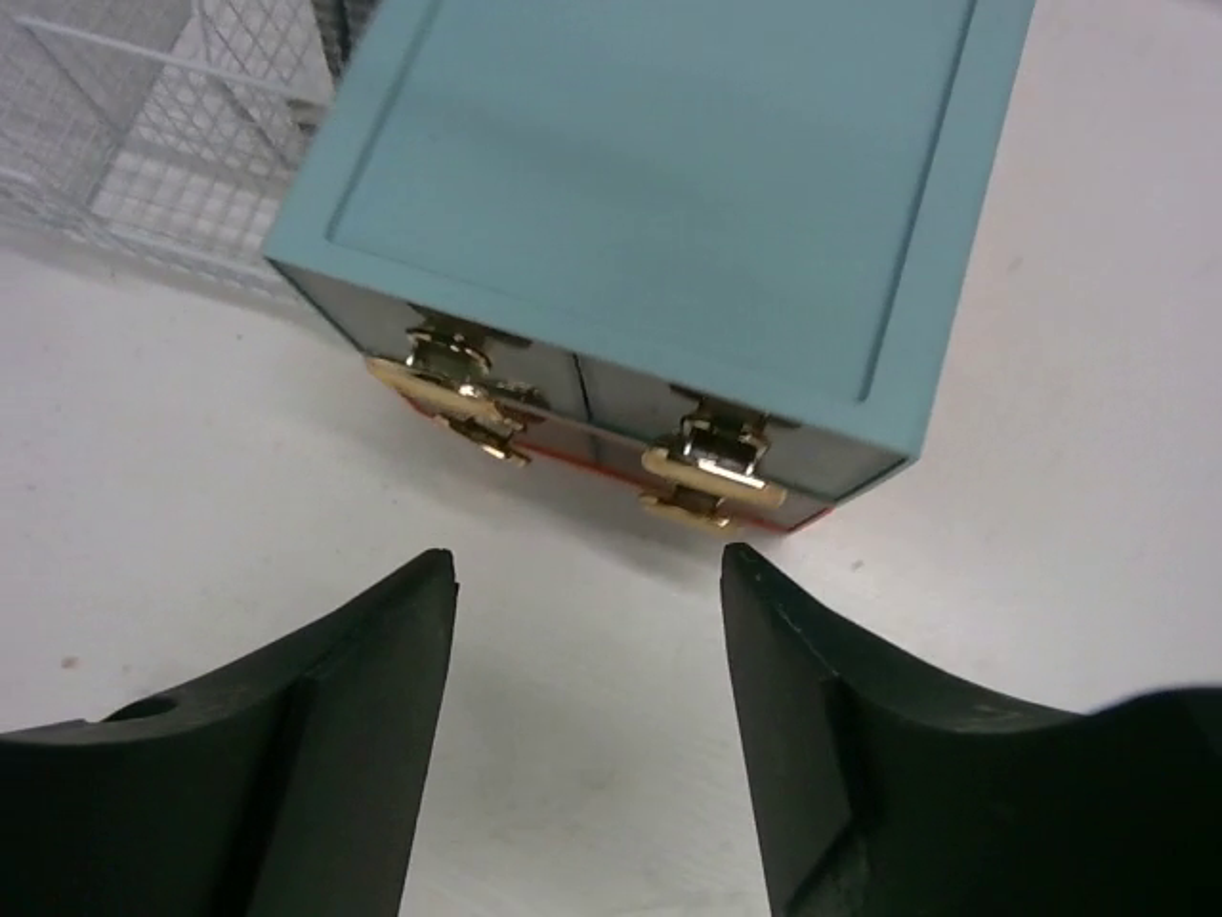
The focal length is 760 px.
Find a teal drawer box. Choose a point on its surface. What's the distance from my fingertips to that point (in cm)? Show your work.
Where the fingertips would meet: pixel (588, 561), depth ≈ 14.9 cm
Teal drawer box: pixel (669, 191), depth ≈ 18.1 cm
Forward = object depth - fingertip depth = 18.1 - 14.9 = 3.2 cm
Right of the fingertips ≈ 1.8 cm
Down from the fingertips ≈ -8.4 cm
Straight-line distance = sqrt(forward^2 + right^2 + down^2) = sqrt(3.2^2 + 1.8^2 + (-8.4)^2) = 9.2 cm
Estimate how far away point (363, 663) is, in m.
0.095
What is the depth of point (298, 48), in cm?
36.6
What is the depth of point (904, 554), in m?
0.303
